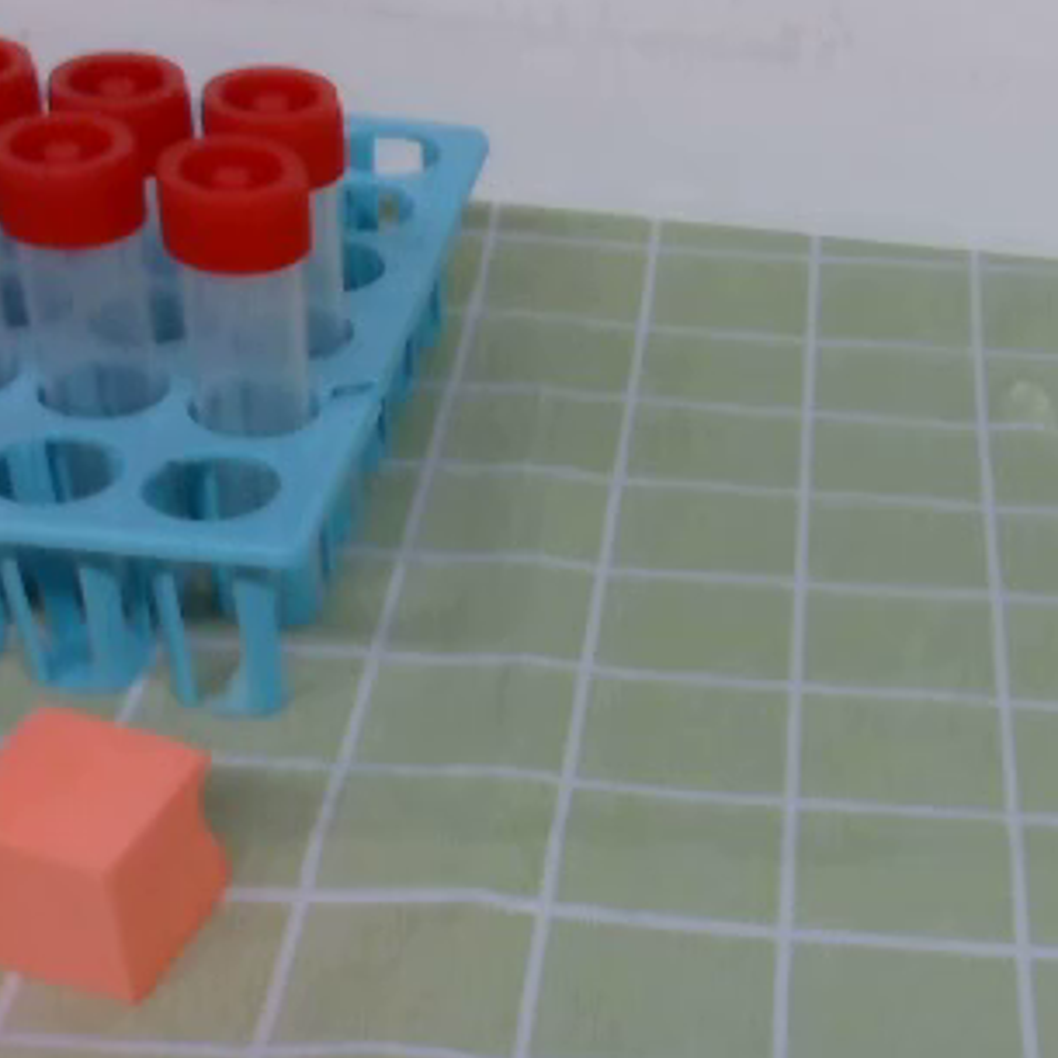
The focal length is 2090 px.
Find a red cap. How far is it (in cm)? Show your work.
Location: (272, 102)
Edges: (215, 78), (344, 145)
Size in pixels = sqrt((344 - 215)^2 + (145 - 78)^2) = 145 px
Physical size: about 3.2 cm
Distance from the camera = focal length * physical size / size in pixels = 2090 * 3.2 / 145 = 46.1 cm
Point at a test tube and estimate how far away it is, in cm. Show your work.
Location: (234, 195)
Edges: (233, 136), (238, 431)
Size in pixels = sqrt((238 - 233)^2 + (431 - 136)^2) = 295 px
Physical size: about 5.9 cm
Distance from the camera = focal length * physical size / size in pixels = 2090 * 5.9 / 295 = 41.8 cm
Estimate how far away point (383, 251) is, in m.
0.49
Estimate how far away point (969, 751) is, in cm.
45.1
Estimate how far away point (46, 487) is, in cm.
42.4
